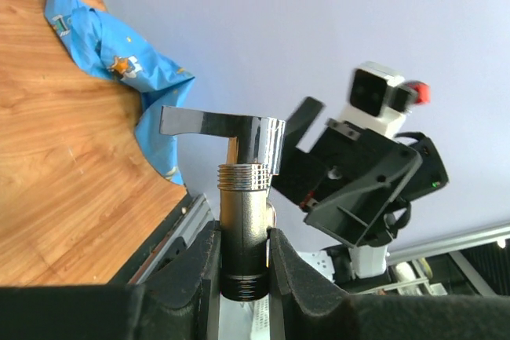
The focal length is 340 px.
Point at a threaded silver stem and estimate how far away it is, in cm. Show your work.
Location: (243, 177)
Opposite edges: (219, 177), (270, 177)
Size in the image = 270 − 219 = 51 px
True size ≈ 1.9 cm
Depth = focal length × true size / size in the image = 340 × 1.9 / 51 = 12.7 cm
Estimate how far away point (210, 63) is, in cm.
74.8
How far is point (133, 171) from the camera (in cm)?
59.8
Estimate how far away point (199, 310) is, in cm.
7.9
